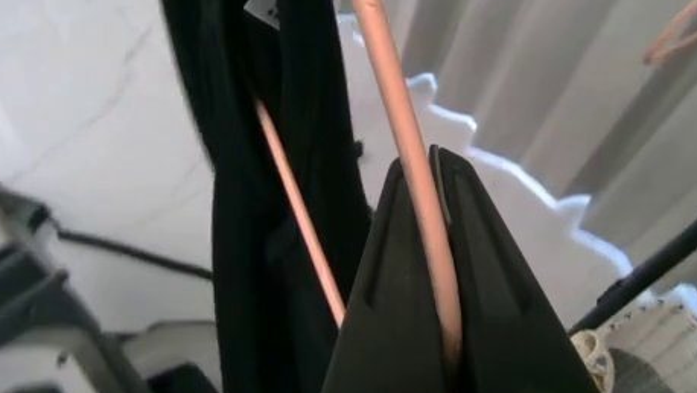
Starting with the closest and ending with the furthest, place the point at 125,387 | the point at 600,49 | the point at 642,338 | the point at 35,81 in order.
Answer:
the point at 125,387, the point at 642,338, the point at 600,49, the point at 35,81

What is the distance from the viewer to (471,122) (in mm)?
1477

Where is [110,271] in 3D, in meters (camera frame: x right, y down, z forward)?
(-0.534, 0.168, 1.151)

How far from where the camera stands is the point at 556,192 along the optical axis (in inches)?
51.96

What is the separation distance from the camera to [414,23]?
1.396 m

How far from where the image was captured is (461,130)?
1492 mm

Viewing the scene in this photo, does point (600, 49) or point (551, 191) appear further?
point (551, 191)

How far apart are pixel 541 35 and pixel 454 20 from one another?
0.949 feet

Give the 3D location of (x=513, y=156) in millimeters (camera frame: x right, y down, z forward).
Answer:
(478, -117, 1384)

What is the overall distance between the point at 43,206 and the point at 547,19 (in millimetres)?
1233

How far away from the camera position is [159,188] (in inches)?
50.80

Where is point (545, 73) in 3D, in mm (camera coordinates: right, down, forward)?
(464, -289, 1110)

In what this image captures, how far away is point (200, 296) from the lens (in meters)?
1.141

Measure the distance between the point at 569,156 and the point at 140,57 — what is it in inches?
51.08

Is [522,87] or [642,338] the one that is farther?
[522,87]

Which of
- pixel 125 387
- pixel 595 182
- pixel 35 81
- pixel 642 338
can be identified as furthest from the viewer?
pixel 35 81

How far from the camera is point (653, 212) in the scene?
106.8 centimetres

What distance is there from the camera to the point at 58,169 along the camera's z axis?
1.284 metres

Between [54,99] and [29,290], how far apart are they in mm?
1206

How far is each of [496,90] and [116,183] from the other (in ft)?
3.345

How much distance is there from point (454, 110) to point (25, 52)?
1.303 m

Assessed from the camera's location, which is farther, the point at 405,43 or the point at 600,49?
the point at 405,43

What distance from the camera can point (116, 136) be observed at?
1.366m
